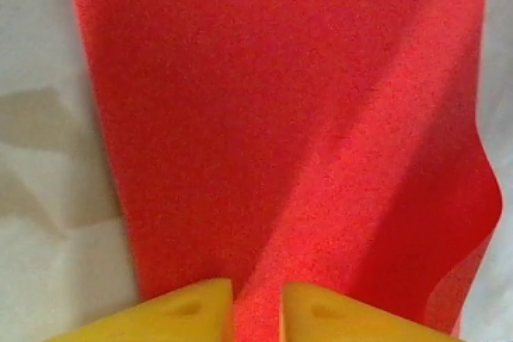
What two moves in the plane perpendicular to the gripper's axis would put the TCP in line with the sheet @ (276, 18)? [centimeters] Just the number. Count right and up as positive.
(0.3, 4.7)
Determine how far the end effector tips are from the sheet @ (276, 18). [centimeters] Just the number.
4.9
